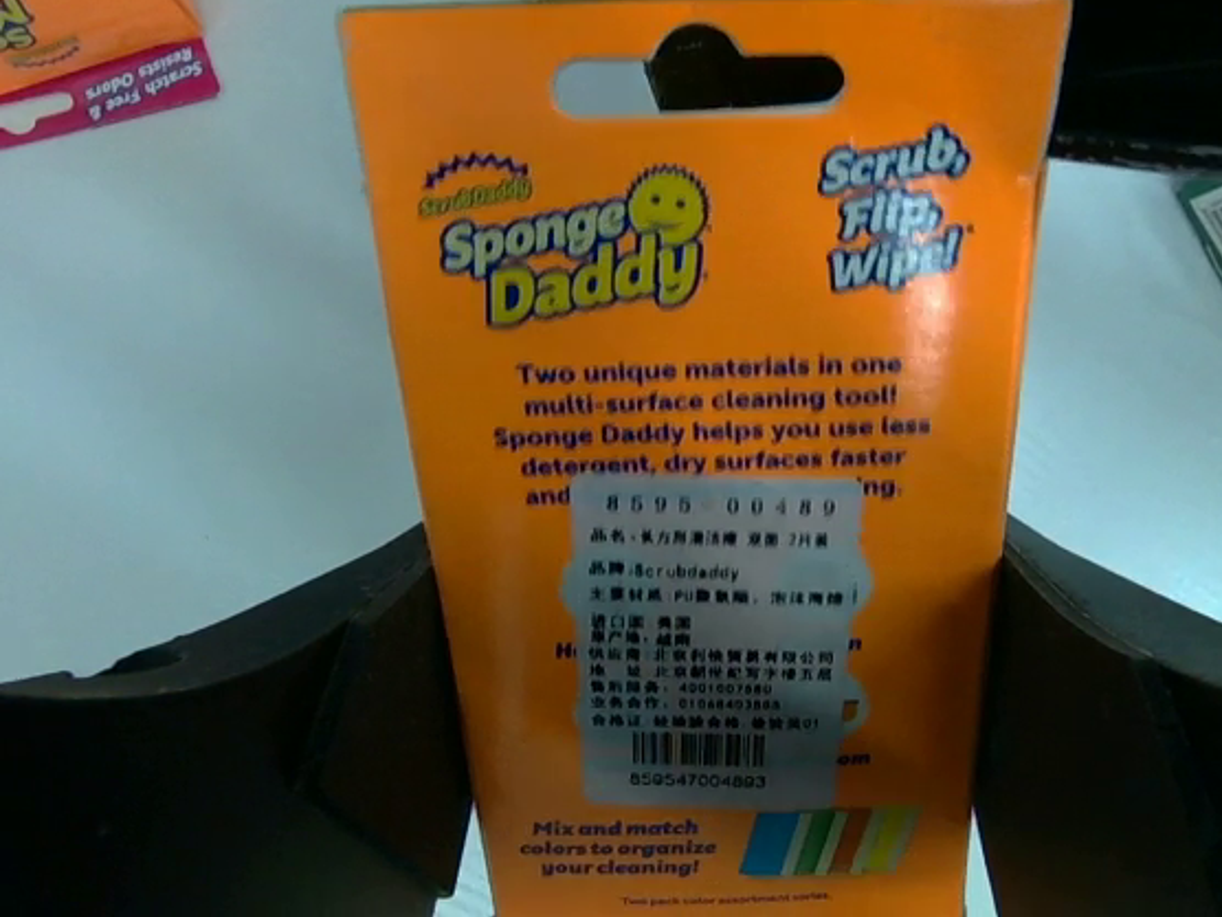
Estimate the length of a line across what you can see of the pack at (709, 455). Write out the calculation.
Physical size ≈ 6.4 cm
Edges: (414, 455), (1009, 455)
Size in the image = 1009 − 414 = 595 px
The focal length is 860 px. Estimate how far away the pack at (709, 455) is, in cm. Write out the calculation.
Distance = focal length × physical size / size in the image = 860 × 6.4 / 595 = 9.3 cm
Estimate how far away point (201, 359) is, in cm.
23.4
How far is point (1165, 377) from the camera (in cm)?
30.3
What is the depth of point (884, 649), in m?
0.099
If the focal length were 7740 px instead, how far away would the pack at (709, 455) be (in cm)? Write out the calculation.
Distance = focal length × physical size / size in the image = 7740 × 6.4 / 595 = 83.3 cm
